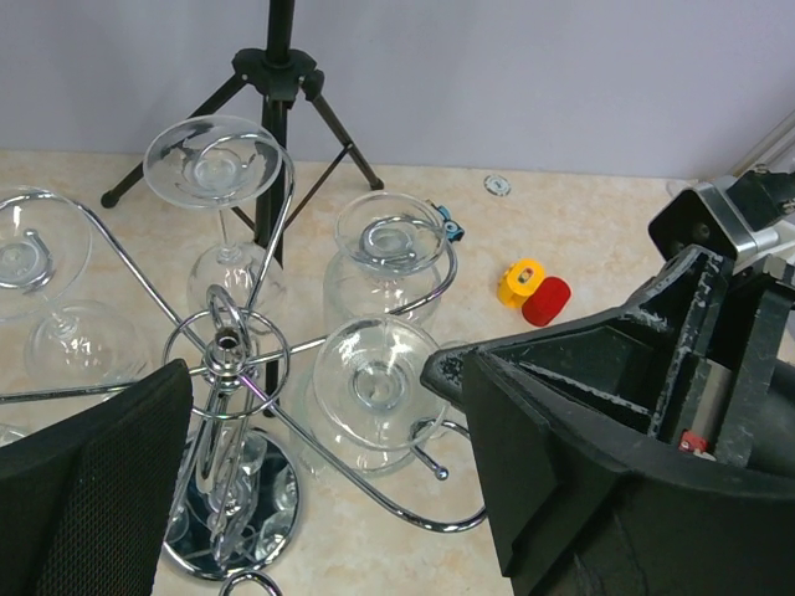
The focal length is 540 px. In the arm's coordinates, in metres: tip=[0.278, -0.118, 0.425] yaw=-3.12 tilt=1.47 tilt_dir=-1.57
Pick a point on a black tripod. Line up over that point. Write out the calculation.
Black tripod: pixel (276, 68)
Going straight down, the gripper lands at: (258, 569)
Offset right in the picture ~ -0.026 m (measured parallel to the ground, though from here the point appears right of the landing spot)
Offset up in the picture ~ 0.327 m
Picture right, in the arm's axes = (cos(yaw), sin(yaw)) = (cos(-3.12), sin(-3.12)) = (-1.000, -0.022)
Picture up, in the arm's axes = (-sin(yaw), cos(yaw)) = (0.022, -1.000)
Move = offset right * picture right + offset up * picture up = -0.026 * (-1.000, -0.022) + 0.327 * (0.022, -1.000) = (0.033, -0.326) m
New position = tip + move = (0.278, -0.118) + (0.033, -0.326) = (0.311, -0.444) m
Length of the move = sqrt(0.033**2 + (-0.326)**2) = 0.328 m
Lined up before the move (within 0.02 m)? 0.328 >= 0.02, so no
